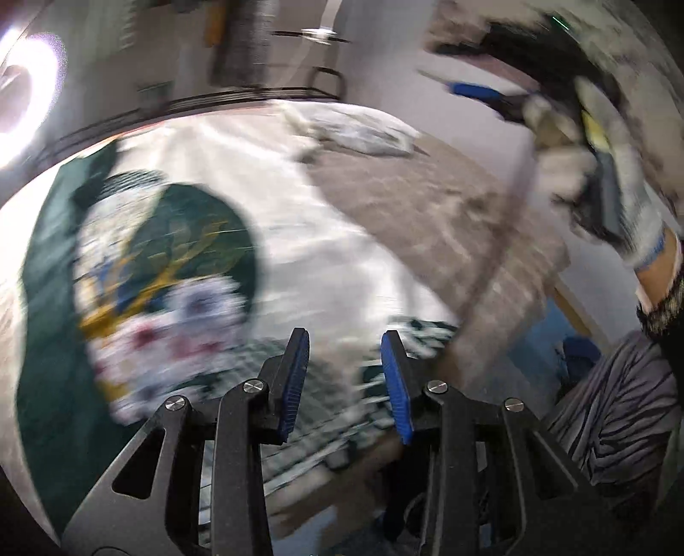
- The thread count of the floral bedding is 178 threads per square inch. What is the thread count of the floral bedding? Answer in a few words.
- 178 threads per square inch
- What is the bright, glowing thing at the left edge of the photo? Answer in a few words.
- A light
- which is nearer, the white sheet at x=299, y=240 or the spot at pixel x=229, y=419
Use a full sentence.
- Of the white sheet at x=299, y=240 and the spot at pixel x=229, y=419, nearest the camera position is the spot at pixel x=229, y=419.
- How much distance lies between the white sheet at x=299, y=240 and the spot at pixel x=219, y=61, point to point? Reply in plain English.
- Straight-line distance, the white sheet at x=299, y=240 to the spot at pixel x=219, y=61: 1.028 metres.
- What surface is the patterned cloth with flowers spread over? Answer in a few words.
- A bed
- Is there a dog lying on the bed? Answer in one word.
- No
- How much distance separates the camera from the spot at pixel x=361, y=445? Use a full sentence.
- In this image, the depth of the spot at pixel x=361, y=445 is roughly 0.121 metres.
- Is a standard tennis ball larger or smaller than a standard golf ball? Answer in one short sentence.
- A standard tennis ball is larger than a standard golf ball.
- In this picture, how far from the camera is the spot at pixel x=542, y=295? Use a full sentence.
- The distance between the lens and the spot at pixel x=542, y=295 is 0.253 metres.
